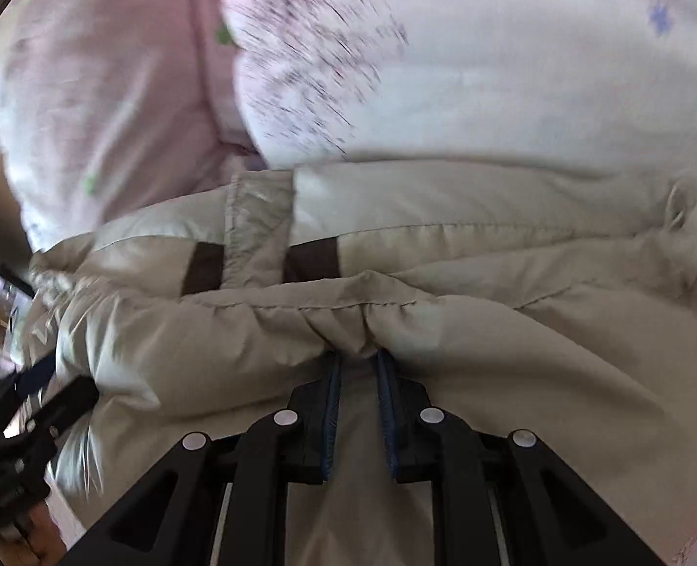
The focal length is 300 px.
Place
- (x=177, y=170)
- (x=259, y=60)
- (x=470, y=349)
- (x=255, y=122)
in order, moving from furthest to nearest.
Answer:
(x=177, y=170), (x=255, y=122), (x=259, y=60), (x=470, y=349)

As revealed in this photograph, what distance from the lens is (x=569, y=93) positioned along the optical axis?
9.2 centimetres

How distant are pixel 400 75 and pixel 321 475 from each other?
0.540ft

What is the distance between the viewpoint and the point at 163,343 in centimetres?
11.5

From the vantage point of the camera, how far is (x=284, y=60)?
13.5cm

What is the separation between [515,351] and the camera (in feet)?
0.322

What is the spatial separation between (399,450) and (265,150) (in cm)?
21.0

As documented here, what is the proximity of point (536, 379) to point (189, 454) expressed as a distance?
12.3cm

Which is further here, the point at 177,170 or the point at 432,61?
the point at 177,170

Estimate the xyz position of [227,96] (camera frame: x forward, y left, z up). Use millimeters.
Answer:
(190, 97, 147)

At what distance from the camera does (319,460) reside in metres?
0.065

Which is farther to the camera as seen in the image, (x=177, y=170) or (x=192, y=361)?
(x=177, y=170)

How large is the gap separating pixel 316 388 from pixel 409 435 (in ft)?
0.108

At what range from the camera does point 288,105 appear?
0.157m

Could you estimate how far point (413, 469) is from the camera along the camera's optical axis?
6.3 cm

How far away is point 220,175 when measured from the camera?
23.6 cm

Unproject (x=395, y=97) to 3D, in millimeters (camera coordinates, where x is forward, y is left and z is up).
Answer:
(131, -23, 95)

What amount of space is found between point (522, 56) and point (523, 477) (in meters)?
0.159

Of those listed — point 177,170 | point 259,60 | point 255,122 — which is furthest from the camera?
point 177,170

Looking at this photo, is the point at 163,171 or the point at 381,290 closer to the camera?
the point at 381,290

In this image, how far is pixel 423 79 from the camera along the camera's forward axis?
0.119 meters

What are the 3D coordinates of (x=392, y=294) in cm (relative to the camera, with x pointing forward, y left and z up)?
(11.1, -1.7, -0.4)

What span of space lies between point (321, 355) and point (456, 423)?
0.195 feet
